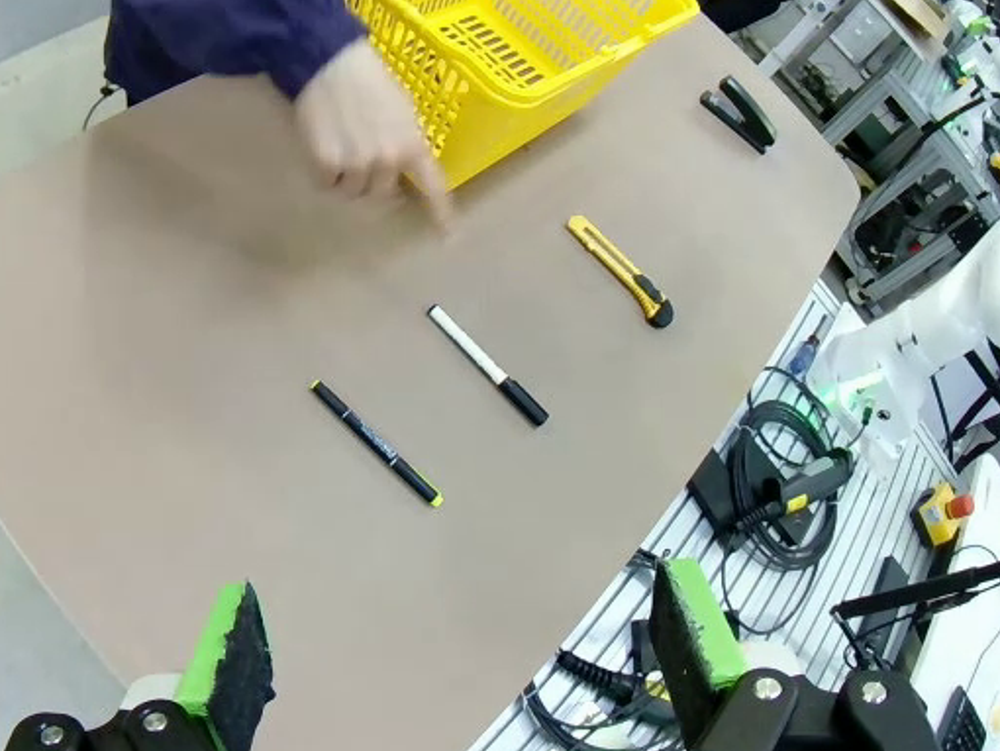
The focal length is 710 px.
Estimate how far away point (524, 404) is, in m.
0.594
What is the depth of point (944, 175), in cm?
202.3
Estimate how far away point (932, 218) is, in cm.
204.8
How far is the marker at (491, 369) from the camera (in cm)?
60.4
